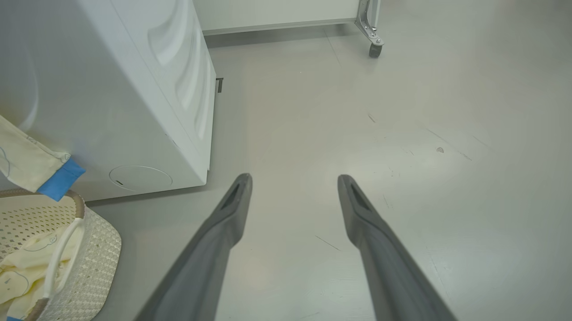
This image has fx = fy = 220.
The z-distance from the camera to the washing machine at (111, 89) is 10 in.
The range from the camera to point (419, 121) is 24 in.
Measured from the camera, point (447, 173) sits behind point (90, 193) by 3 in.
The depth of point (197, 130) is 18 in.
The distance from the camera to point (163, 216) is 18 in.
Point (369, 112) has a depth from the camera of 25 in.
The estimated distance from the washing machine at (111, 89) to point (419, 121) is 27 in.
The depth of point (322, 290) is 15 in.
